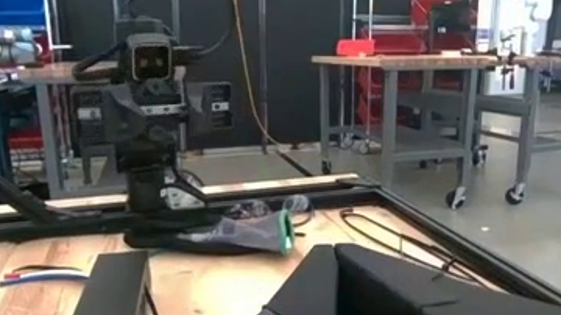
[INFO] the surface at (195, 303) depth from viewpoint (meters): 0.543
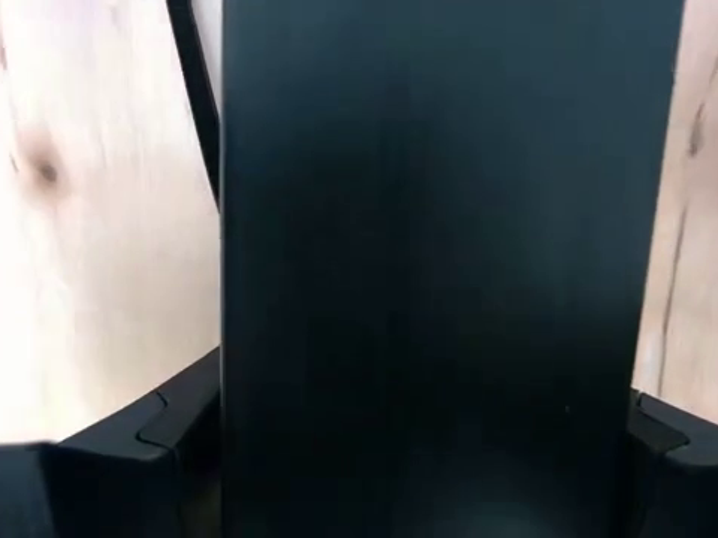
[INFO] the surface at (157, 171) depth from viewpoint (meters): 0.099
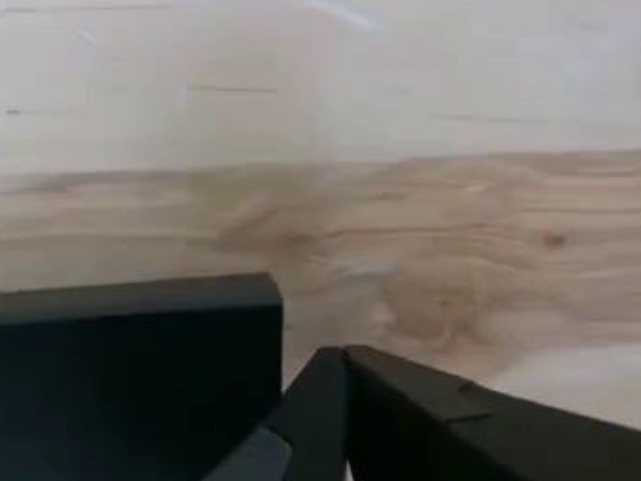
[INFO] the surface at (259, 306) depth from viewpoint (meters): 0.110
